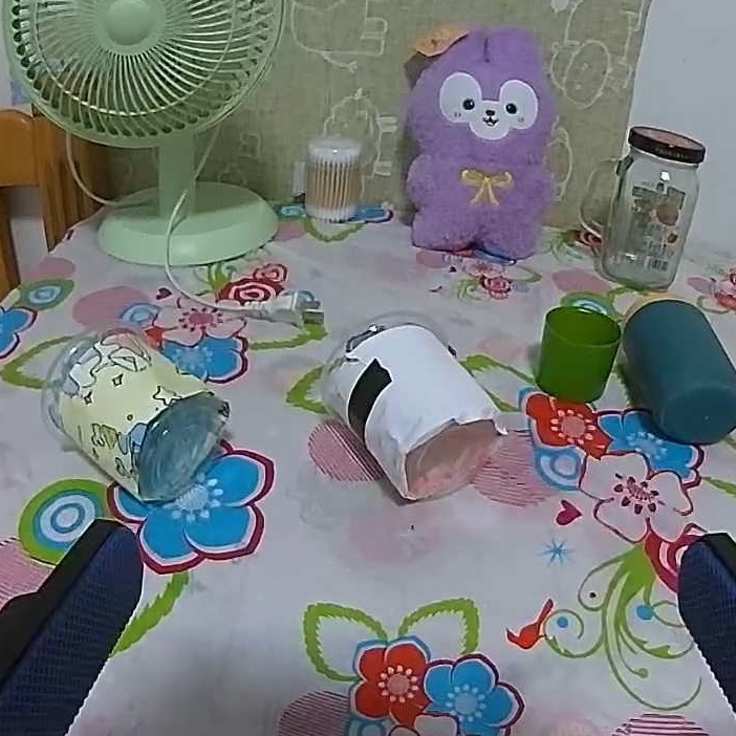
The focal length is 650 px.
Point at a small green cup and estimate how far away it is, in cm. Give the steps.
Position in the image: (579, 352)
Endpoints: (540, 343), (616, 357)
Span in the image = sqrt((616 - 540)**2 + (357 - 343)**2) = 77 px
True span ~ 5.1 cm
Depth = focal length * true span / span in the image = 650 * 5.1 / 77 = 43.1 cm
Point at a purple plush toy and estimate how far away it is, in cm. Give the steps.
Position in the image: (481, 141)
Endpoints: (410, 139), (549, 145)
Span in the image = sqrt((549 - 410)**2 + (145 - 139)**2) = 139 px
True span ~ 13.1 cm
Depth = focal length * true span / span in the image = 650 * 13.1 / 139 = 61.3 cm
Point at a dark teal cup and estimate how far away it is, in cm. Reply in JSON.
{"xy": [684, 368], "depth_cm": 37.5}
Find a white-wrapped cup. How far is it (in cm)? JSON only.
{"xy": [411, 410], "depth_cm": 29.7}
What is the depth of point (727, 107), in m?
0.628
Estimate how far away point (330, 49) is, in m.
0.604
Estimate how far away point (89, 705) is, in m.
0.204
